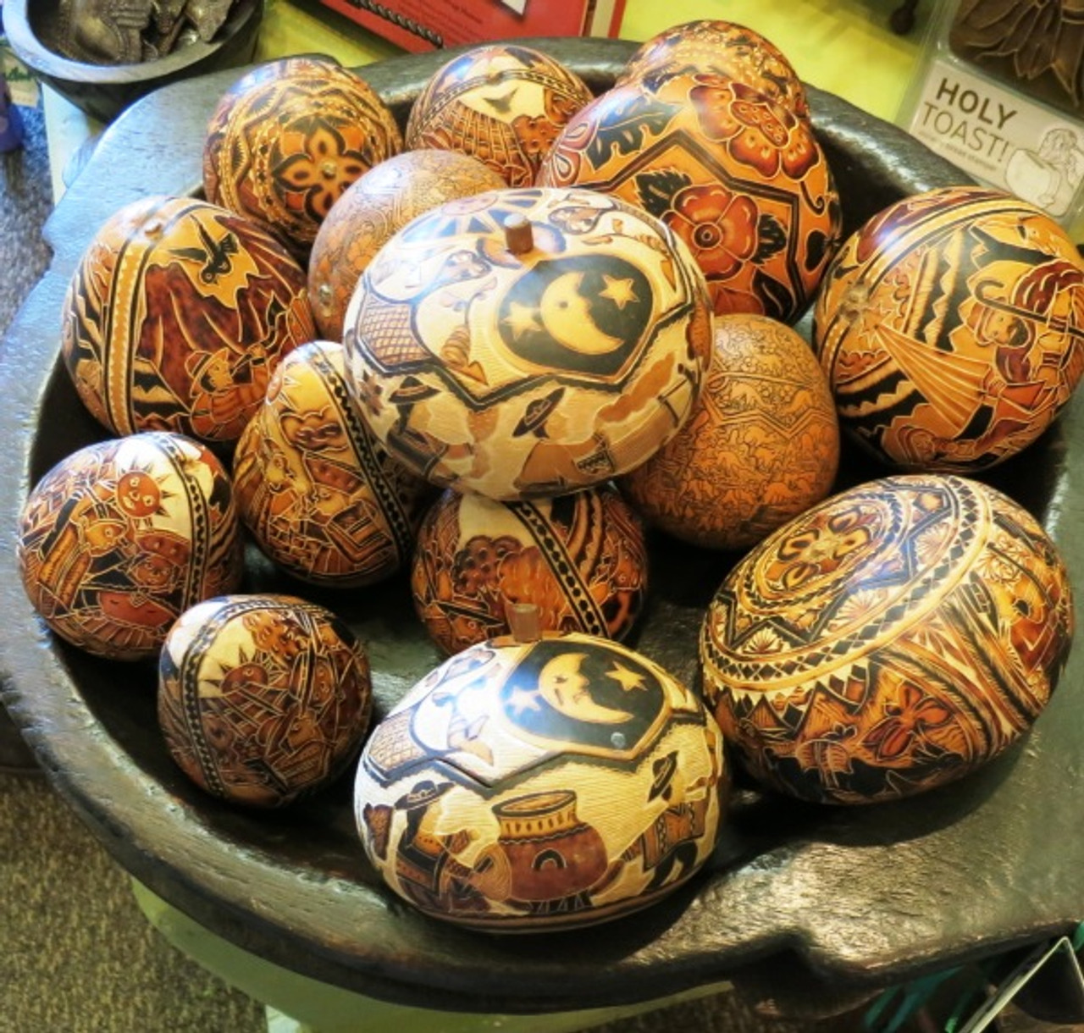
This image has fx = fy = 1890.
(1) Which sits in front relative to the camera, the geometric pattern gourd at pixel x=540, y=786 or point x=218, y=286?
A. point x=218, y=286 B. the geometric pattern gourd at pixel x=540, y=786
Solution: B
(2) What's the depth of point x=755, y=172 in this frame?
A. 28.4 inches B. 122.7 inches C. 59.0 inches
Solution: A
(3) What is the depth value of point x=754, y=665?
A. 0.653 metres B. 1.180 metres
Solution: A
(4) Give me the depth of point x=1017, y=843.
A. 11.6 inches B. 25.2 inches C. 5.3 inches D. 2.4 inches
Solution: B
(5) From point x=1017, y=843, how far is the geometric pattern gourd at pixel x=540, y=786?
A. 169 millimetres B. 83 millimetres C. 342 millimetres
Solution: A
